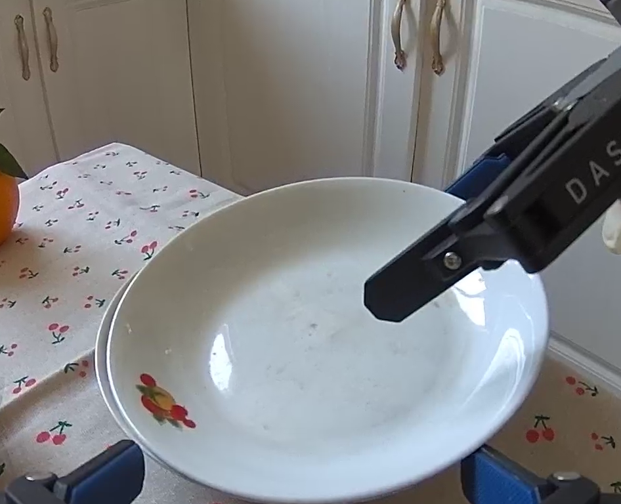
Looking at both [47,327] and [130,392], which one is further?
[47,327]

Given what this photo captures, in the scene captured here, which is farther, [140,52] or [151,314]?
[140,52]

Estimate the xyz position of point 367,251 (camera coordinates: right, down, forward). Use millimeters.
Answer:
(27, -1, 229)

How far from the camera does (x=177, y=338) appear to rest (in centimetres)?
18.5

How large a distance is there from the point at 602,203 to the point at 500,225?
0.028 metres

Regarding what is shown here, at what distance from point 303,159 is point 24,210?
2.275 ft

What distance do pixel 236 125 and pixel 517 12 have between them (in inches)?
27.87

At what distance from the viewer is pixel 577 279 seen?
68.4 cm

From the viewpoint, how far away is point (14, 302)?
0.266 metres

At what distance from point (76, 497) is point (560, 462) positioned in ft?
0.610

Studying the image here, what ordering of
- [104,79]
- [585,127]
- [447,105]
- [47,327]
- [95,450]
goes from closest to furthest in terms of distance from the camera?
[585,127] → [95,450] → [47,327] → [447,105] → [104,79]

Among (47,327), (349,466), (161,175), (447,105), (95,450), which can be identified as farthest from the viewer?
(447,105)

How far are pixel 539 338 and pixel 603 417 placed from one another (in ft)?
0.334

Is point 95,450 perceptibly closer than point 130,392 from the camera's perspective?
No

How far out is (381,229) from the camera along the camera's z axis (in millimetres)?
232

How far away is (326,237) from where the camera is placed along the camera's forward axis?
0.760ft

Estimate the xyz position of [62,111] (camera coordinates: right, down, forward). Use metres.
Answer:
(-0.531, -0.324, 0.939)

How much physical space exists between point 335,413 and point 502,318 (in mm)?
71

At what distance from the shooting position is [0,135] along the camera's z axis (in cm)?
85.3

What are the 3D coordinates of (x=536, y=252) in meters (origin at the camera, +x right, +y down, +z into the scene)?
(0.055, -0.001, 0.111)

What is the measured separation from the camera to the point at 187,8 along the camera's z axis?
105.5 cm

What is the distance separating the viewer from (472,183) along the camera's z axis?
234 millimetres

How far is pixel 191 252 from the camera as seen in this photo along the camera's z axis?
0.696ft
